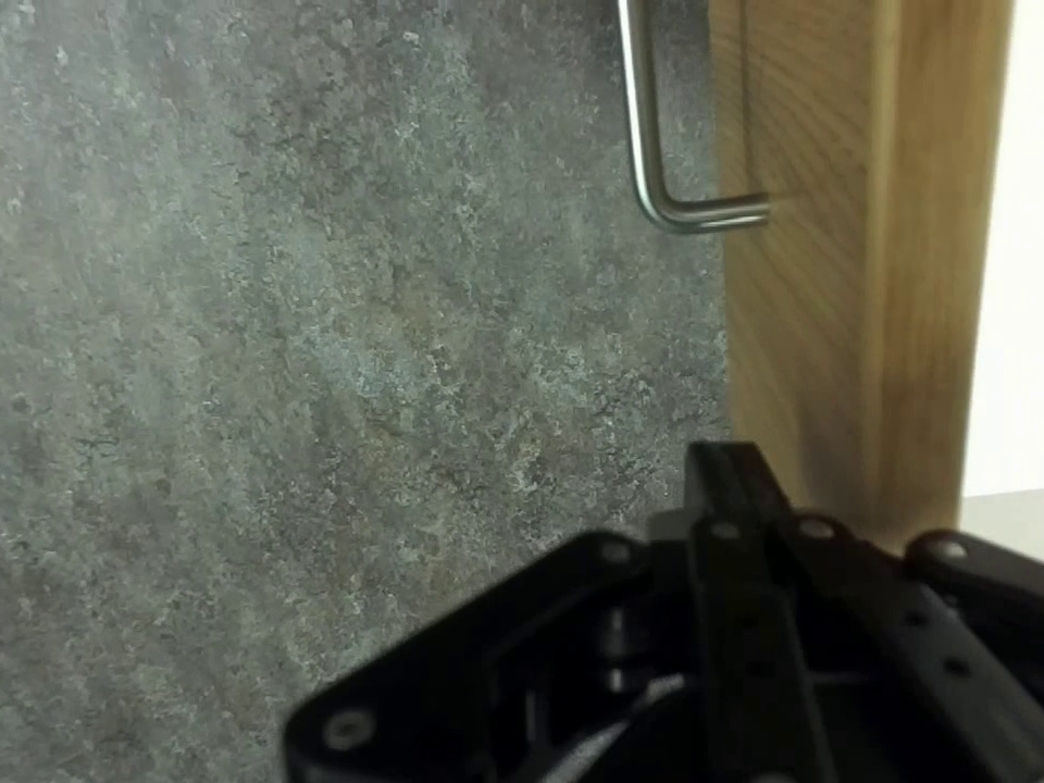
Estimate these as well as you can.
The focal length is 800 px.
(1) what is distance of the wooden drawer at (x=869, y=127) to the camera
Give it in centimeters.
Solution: 12.2
